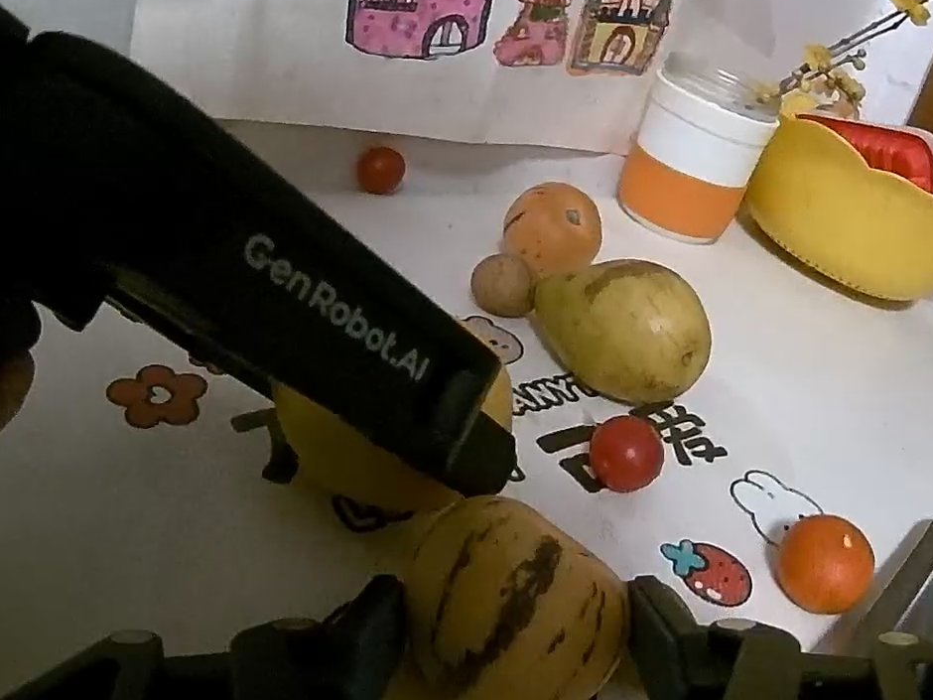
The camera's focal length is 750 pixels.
Which item needs a wide doorway for the arm to carry it through, the egg-shaped tan melon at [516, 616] or the orange-and-white jar? The orange-and-white jar.
If the orange-and-white jar were pushed straight away from the egg-shaped tan melon, which way would it move from the camera's view, left or right? Right.
If a horizontal line sweeps down the photo from its top edge, which would it touch first, the egg-shaped tan melon or the orange-and-white jar? The orange-and-white jar.
If a banner gradually covered the image from the bottom up, which of the orange-and-white jar or the egg-shaped tan melon would be hidden first? The egg-shaped tan melon.
After a 180-degree roll of the camera about its lens axis, is the egg-shaped tan melon pictured to the right or left of the orange-and-white jar? Right.
Which one is the better candidate to cover up the other by being placed over it, the egg-shaped tan melon or the orange-and-white jar? The orange-and-white jar.
